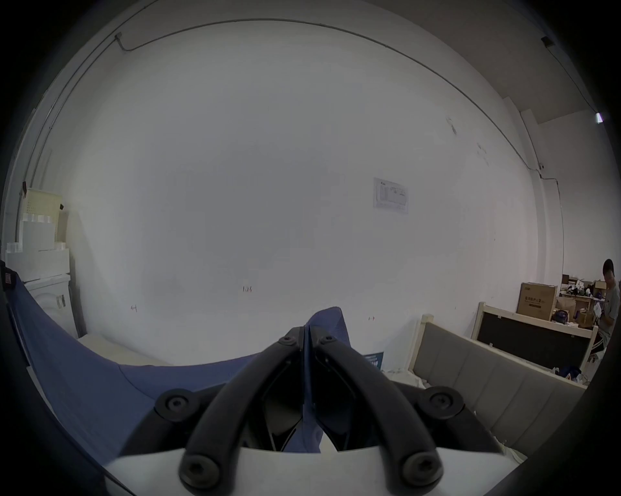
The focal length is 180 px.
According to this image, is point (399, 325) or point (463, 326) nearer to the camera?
point (399, 325)

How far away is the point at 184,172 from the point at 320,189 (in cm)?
65.4

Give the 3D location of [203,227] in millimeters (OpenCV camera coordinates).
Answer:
(-467, -93, 713)

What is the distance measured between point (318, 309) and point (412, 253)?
1.936 feet

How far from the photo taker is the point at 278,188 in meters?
0.777

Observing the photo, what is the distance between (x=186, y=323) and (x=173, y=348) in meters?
0.188

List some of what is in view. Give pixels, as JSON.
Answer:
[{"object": "person", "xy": [609, 298]}, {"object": "grey padded headboard", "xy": [486, 380]}]

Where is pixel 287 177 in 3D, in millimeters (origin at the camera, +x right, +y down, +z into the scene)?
(-105, -320, 784)

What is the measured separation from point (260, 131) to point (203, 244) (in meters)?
0.594

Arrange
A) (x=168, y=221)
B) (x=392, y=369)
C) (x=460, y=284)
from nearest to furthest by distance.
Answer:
(x=168, y=221) → (x=392, y=369) → (x=460, y=284)

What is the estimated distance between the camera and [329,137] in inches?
32.39

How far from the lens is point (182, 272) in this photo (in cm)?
69.1

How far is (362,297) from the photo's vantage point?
85.2 centimetres

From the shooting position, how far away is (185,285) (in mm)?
692

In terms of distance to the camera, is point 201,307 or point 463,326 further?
point 463,326

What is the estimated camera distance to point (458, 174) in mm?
1027

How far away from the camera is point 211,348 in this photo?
2.309 ft

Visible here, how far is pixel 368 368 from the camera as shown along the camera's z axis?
6.1 cm
